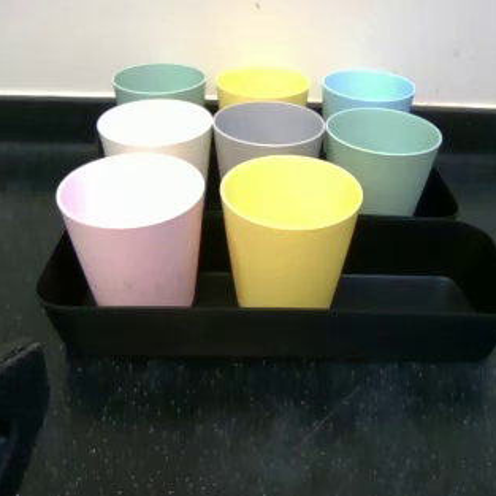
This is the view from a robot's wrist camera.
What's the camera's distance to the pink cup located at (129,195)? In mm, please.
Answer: Roughly 294 millimeters from the viewpoint.
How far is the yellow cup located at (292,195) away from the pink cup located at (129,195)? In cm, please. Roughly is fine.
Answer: Approximately 9 centimeters.
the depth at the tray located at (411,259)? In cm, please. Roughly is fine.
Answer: Its depth is about 34 centimeters.
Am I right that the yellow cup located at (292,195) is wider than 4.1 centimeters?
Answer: yes
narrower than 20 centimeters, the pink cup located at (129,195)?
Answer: yes
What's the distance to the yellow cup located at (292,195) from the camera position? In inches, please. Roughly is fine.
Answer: 12 inches or so.
